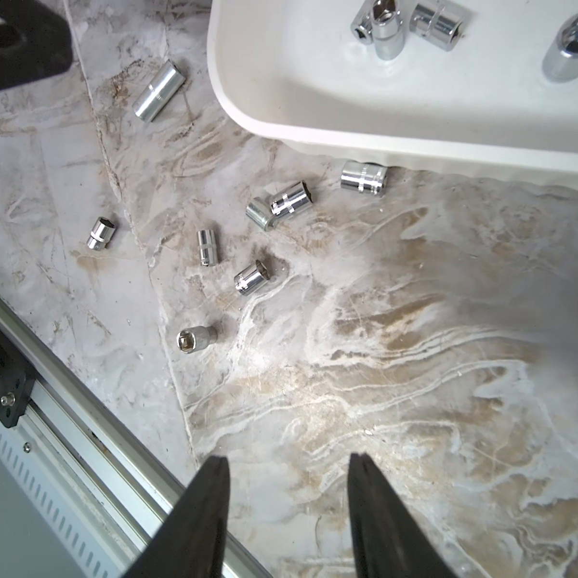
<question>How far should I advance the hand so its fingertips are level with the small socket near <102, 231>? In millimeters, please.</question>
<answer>208 millimeters.</answer>
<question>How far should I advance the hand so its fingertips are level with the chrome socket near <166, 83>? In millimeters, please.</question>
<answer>227 millimeters.</answer>
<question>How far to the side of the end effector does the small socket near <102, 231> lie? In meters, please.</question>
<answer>Left by 0.165 meters.</answer>
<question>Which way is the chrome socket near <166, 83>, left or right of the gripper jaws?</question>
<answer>Left.</answer>
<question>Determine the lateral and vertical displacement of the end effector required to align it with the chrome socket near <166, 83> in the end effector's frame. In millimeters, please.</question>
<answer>Left by 98 millimeters / up by 108 millimeters.</answer>
